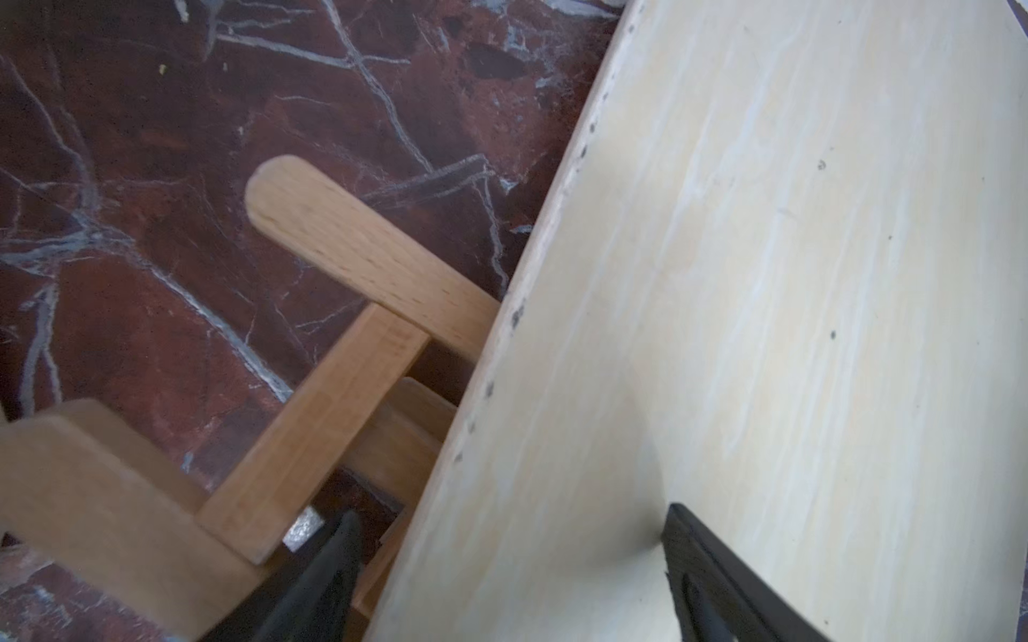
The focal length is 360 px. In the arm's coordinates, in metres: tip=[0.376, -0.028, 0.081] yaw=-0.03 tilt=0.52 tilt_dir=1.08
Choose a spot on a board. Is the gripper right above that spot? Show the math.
Board: at (755, 353)
Where the gripper would land: (512, 523)
Error right in the image ≈ 0.076 m
Error up in the image ≈ 0.040 m
Image right, in the arm's axes = (cos(yaw), sin(yaw)) = (cos(-0.03), sin(-0.03)) = (1.000, -0.030)
Image up, in the arm's axes = (-sin(yaw), cos(yaw)) = (0.030, 1.000)
Move = error right * image right + error up * image up = 0.076 * (1.000, -0.030) + 0.040 * (0.030, 1.000) = (0.077, 0.038) m
Target = tip + move = (0.376, -0.028) + (0.077, 0.038) = (0.453, 0.010) m
Length of the move = sqrt(0.077^2 + 0.038^2) = 0.086 m
Lined up (within 0.02 m)? 0.086 >= 0.02, so no
